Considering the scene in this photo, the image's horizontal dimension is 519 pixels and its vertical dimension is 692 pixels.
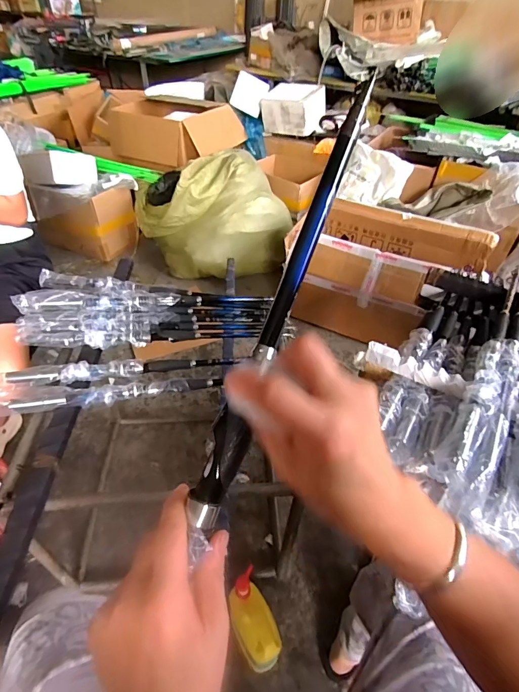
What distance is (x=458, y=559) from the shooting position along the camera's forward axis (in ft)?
0.818

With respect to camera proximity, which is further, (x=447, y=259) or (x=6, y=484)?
(x=447, y=259)

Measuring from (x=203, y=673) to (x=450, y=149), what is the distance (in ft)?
6.751

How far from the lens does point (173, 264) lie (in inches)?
76.60

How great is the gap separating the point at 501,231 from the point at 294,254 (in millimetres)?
1838

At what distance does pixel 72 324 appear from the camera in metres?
0.917

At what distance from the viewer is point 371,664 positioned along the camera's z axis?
1.655 ft

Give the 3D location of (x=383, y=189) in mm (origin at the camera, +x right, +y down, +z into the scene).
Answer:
(603, -763, 1875)

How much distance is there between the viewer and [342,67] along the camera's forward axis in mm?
2158

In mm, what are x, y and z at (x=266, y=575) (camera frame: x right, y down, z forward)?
(18, 603, 1009)

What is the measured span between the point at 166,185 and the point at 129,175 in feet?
1.013

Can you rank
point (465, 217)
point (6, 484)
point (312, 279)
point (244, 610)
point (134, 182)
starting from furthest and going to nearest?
point (134, 182)
point (465, 217)
point (312, 279)
point (244, 610)
point (6, 484)

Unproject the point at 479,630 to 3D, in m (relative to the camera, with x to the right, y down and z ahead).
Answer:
(0.141, 0.182, 0.246)

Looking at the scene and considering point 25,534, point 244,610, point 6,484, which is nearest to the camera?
point 25,534

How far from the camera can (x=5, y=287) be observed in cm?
104.6

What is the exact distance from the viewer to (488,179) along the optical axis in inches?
64.67

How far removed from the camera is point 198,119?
82.00 inches

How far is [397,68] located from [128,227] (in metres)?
1.696

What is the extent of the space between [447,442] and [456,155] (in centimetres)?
167.9

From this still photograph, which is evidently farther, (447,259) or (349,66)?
(349,66)

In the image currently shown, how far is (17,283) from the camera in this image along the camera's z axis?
1.063 m

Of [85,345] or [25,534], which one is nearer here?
[25,534]

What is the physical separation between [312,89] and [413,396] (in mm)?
2231
